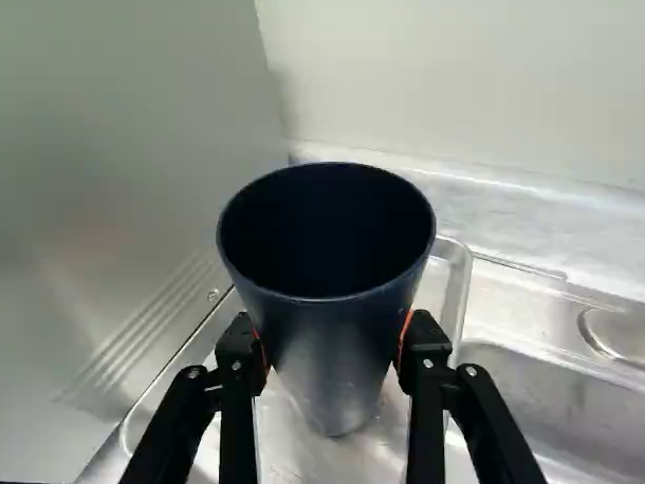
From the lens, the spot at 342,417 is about 13.5 cm away.
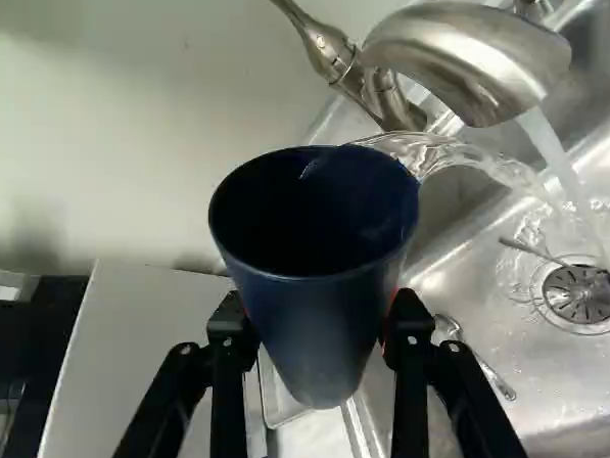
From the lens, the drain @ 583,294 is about 31.7 cm away.
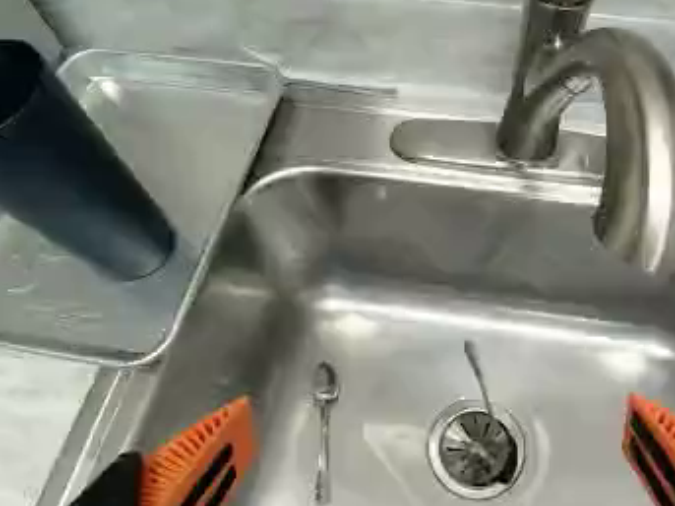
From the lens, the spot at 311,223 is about 53.6 cm away.
